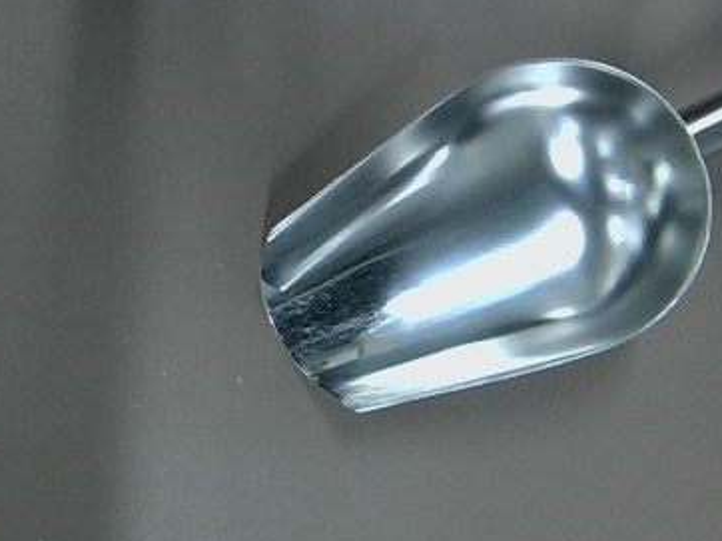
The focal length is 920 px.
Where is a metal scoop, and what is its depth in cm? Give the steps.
Location: (521, 230)
Edge pixels: (539, 63), (609, 346)
Span in the image = √((609 − 539)² + (346 − 63)²) = 292 px
Actual span ≈ 9.5 cm
Distance from the camera = focal length × actual span ÷ span in the image = 920 × 9.5 ÷ 292 = 29.9 cm
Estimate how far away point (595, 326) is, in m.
0.303
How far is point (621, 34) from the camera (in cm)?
33.4
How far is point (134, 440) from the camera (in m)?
0.334
